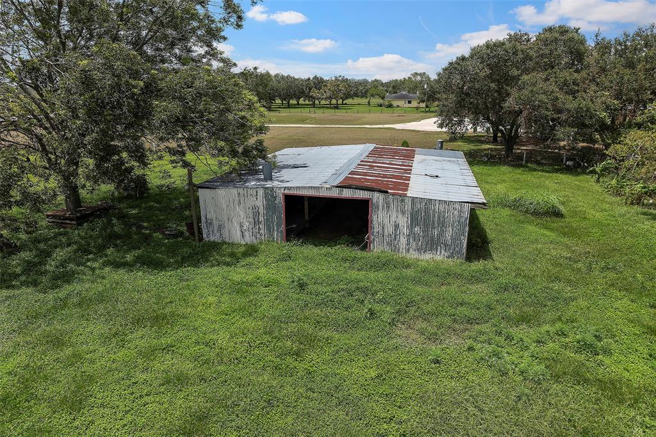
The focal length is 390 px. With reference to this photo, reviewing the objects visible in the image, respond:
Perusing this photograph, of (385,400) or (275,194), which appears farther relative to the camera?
(275,194)

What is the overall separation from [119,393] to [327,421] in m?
3.67

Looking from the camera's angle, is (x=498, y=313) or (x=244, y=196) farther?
(x=244, y=196)

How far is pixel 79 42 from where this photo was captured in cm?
1428

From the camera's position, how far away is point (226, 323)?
8695mm

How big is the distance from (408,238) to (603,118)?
17.3 meters

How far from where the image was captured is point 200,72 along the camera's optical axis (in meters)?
13.3

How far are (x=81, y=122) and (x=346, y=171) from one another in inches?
333

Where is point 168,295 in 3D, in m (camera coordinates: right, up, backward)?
(-4.07, -1.96, -9.84)

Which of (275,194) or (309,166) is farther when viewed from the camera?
(309,166)

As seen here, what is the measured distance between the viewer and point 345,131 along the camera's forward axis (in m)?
48.2

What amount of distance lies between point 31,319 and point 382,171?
11.5m

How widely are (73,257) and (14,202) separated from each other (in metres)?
2.32

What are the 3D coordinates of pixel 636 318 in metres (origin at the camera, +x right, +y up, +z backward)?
(7.02, -2.28, -8.80)

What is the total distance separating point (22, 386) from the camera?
22.8 feet

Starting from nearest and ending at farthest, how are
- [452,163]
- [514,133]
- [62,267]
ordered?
[62,267] → [452,163] → [514,133]

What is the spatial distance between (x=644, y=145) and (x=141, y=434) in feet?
68.6

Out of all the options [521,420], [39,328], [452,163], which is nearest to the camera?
[521,420]

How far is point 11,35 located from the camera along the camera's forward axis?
42.6ft

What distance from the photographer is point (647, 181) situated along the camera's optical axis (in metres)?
16.5

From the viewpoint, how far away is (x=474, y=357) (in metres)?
7.52

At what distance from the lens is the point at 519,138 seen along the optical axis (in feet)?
132

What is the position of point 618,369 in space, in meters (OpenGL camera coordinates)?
(5.44, -2.82, -7.23)
